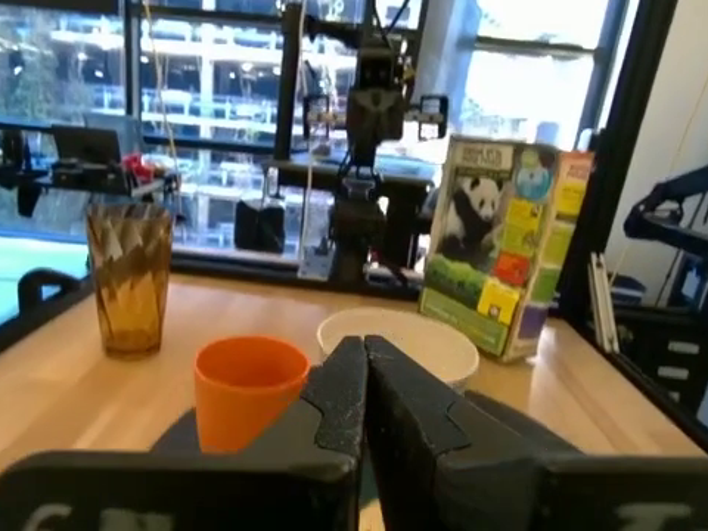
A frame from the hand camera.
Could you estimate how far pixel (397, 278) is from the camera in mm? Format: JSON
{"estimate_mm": 819}
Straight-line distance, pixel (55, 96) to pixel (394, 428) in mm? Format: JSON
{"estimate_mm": 4088}
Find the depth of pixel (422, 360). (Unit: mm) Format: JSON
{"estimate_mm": 507}
